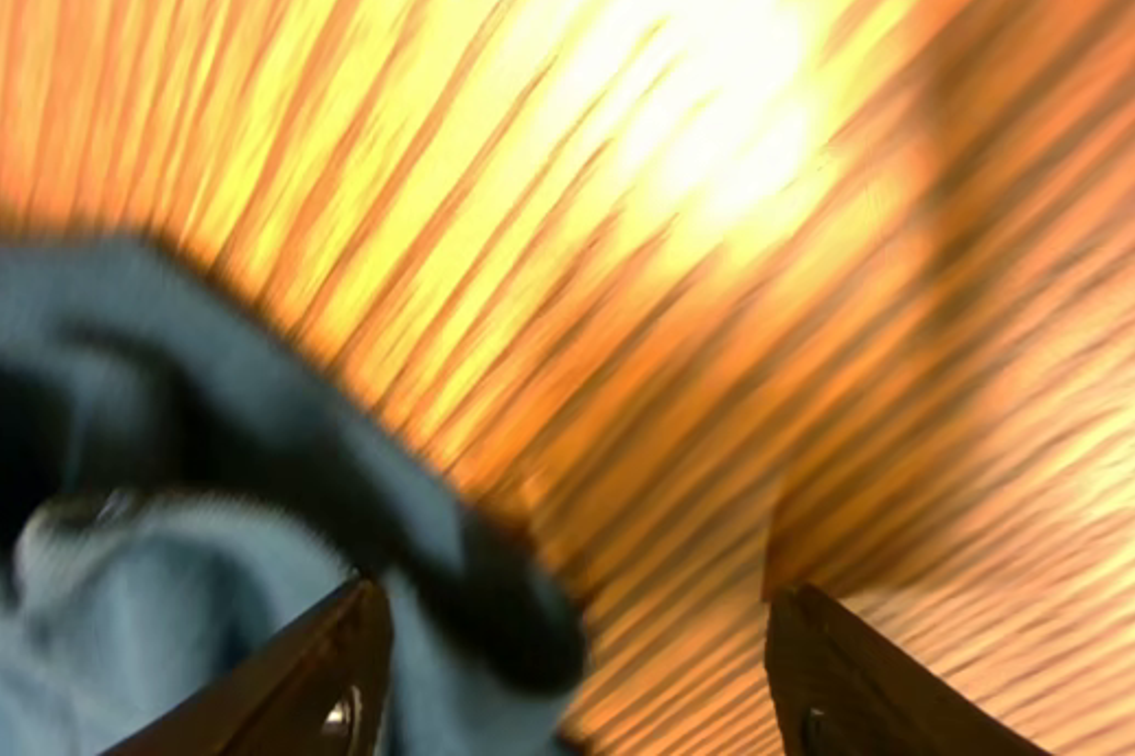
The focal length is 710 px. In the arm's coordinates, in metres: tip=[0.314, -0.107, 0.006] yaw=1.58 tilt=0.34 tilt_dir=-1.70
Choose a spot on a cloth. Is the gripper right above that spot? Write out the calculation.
Cloth: pixel (147, 485)
Where the gripper would land: (609, 551)
Error right in the picture ~ -0.077 m
Error up in the picture ~ 0.004 m
Picture right, in the arm's axes = (cos(yaw), sin(yaw)) = (cos(1.58), sin(1.58)) = (-0.009, 1.000)
Picture up, in the arm's axes = (-sin(yaw), cos(yaw)) = (-1.000, -0.009)
Move = error right * picture right + error up * picture up = -0.077 * (-0.009, 1.000) + 0.004 * (-1.000, -0.009) = (-0.003, -0.077) m
Target = tip + move = (0.314, -0.107) + (-0.003, -0.077) = (0.311, -0.184) m
Length of the move = sqrt((-0.003)**2 + (-0.077)**2) = 0.077 m
Lined up (within 0.02 m)? 0.077 >= 0.02, so no
